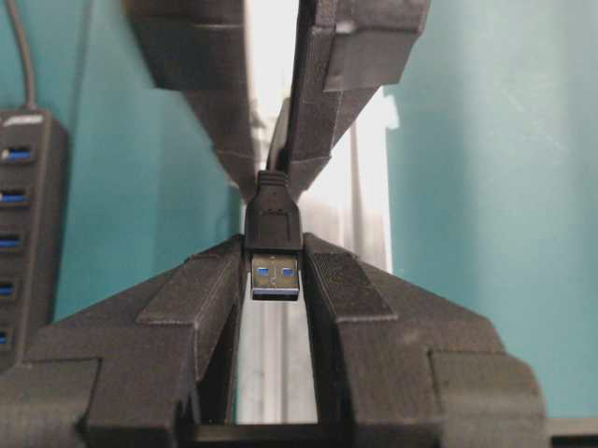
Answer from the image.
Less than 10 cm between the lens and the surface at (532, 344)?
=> no
